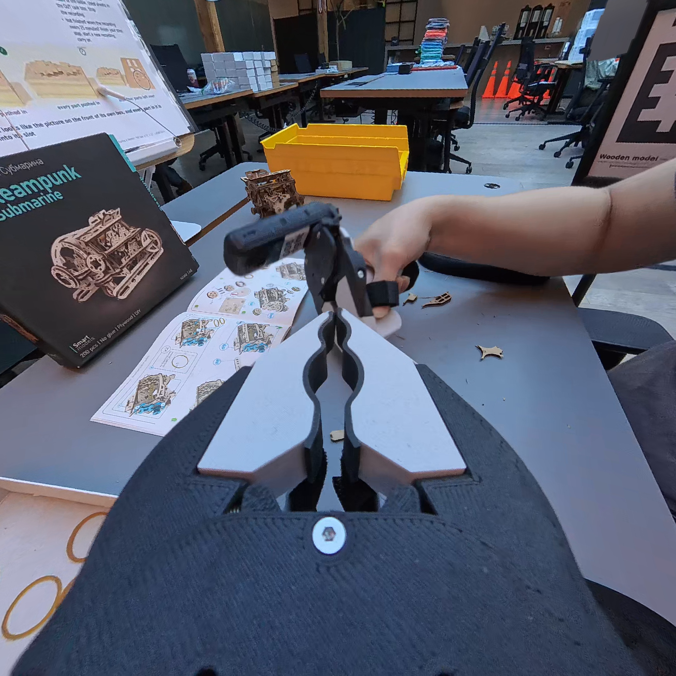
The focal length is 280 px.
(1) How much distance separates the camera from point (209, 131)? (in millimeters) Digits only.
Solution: 4685
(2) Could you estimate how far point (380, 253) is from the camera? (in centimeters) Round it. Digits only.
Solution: 27
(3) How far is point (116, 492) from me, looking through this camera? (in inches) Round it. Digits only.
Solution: 8
